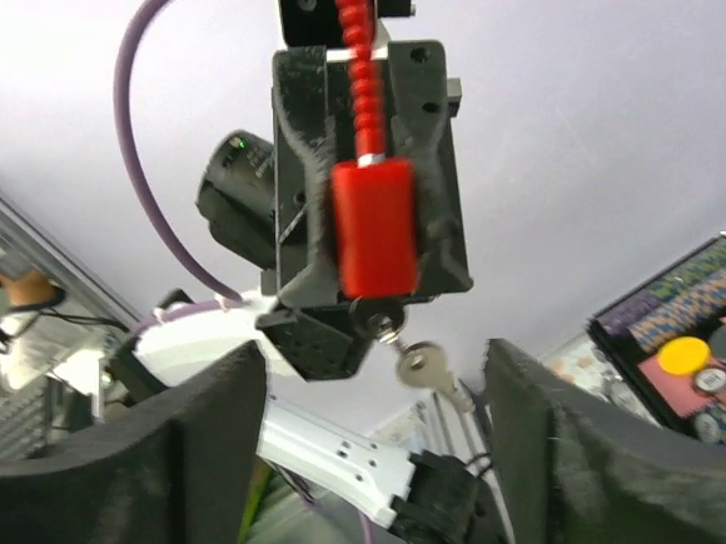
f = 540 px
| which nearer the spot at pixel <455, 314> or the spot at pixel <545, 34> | The spot at pixel <545, 34> |
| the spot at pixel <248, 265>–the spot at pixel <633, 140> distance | 21.3 in |
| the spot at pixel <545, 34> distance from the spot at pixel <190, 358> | 21.6 in |
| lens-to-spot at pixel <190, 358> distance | 17.6 in |
